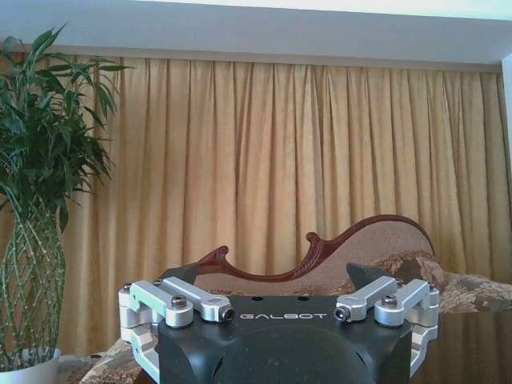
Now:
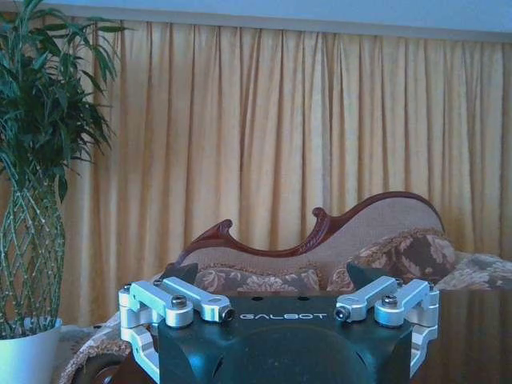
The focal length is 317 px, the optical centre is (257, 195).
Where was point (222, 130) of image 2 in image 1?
[218, 158]
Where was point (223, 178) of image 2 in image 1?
[219, 204]
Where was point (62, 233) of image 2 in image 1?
[62, 262]
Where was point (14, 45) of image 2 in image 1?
[21, 85]
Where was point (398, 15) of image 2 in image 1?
[380, 50]
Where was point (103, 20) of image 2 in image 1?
[104, 61]
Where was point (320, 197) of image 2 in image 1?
[314, 221]
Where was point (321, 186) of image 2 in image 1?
[314, 210]
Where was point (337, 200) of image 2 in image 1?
[330, 224]
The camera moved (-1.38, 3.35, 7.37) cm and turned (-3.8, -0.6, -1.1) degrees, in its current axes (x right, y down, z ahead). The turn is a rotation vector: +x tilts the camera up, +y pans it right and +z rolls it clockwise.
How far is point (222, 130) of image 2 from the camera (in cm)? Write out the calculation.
In image 1: (218, 158)
Lens distortion: small
With the camera's turn undone = (218, 158) rotated by (3.8, 0.6, 1.1) degrees = (222, 136)
Parallax in y = 136 - 130 = 6 px, too small to triangulate
Depth ~ 241.4 cm
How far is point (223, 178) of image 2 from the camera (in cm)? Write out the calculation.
In image 1: (219, 204)
Lens distortion: small
With the camera's turn undone = (219, 204) rotated by (3.8, 0.6, 1.1) degrees = (222, 182)
Parallax in y = 182 - 178 = 4 px, too small to triangulate
Depth ~ 240.7 cm
